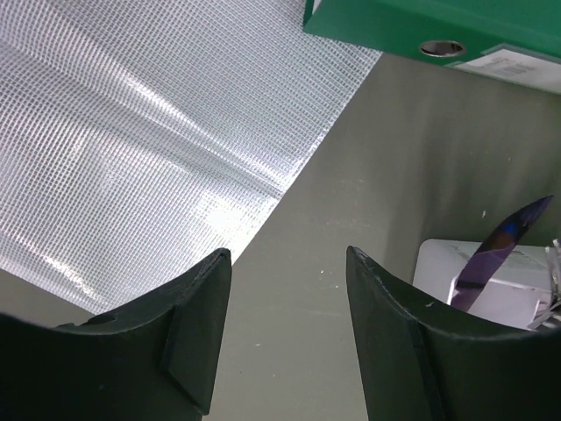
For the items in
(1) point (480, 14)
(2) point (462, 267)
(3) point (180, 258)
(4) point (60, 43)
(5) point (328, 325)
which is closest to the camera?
(1) point (480, 14)

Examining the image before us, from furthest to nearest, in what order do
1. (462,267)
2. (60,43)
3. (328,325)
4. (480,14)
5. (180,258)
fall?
(328,325) → (180,258) → (462,267) → (60,43) → (480,14)

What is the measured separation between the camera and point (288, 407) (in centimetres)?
34.8

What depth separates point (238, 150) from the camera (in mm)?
265

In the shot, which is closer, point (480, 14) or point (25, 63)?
point (480, 14)

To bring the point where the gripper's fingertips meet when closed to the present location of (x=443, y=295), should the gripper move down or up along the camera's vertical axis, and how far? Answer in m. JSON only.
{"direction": "down", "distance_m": 0.046}

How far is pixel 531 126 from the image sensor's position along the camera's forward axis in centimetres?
28.8

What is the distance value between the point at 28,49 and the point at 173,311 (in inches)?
9.74

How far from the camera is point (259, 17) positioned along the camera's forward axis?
238mm

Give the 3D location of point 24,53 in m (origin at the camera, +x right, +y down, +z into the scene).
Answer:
(-0.176, -0.107, 0.229)

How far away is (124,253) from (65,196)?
0.062 m

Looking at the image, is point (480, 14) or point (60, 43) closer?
point (480, 14)

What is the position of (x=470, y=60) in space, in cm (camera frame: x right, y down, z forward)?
(12.5, -10.2, 22.9)

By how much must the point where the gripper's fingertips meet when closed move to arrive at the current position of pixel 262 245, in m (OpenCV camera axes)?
(-0.020, 0.010, 0.142)

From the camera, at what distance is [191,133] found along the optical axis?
258 millimetres

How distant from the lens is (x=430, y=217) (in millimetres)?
303

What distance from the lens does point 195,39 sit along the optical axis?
0.237 m

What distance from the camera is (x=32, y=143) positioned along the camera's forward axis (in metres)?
0.243

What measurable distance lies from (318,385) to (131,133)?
291 millimetres

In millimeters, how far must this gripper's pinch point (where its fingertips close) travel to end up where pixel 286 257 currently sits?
150

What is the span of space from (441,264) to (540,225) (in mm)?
123

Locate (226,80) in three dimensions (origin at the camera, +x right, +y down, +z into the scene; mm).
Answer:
(-43, -95, 249)

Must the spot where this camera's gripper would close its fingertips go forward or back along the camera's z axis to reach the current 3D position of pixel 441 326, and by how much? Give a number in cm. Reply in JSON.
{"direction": "back", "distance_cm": 8.3}

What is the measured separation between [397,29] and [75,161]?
0.239 meters

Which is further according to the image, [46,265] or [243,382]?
[243,382]

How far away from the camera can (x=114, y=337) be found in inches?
2.05

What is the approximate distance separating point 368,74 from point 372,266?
19.3 cm
